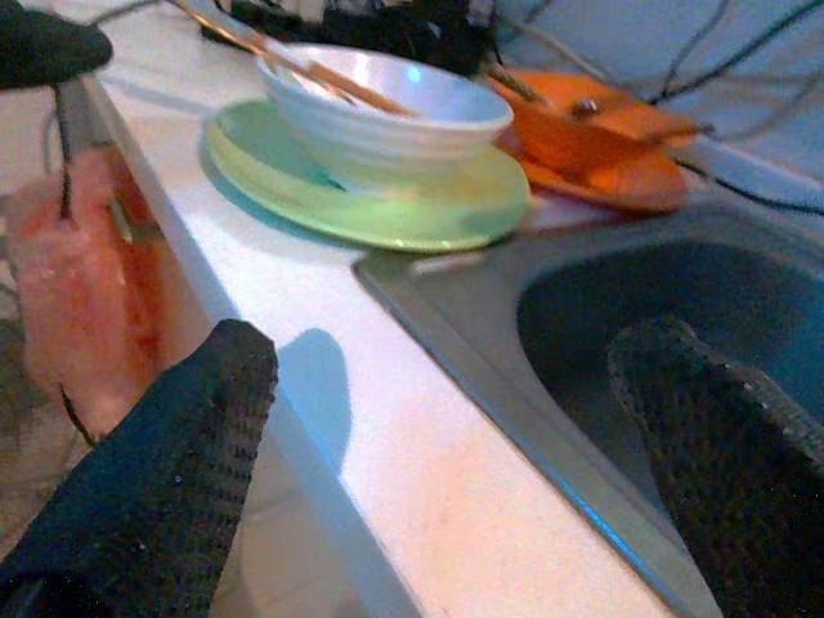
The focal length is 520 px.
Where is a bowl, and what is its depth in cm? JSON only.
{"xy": [374, 151], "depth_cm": 27.9}
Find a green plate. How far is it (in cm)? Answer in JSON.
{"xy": [465, 209], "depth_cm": 32.5}
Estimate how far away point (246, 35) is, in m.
0.302
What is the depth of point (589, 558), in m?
0.156
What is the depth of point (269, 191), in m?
0.301
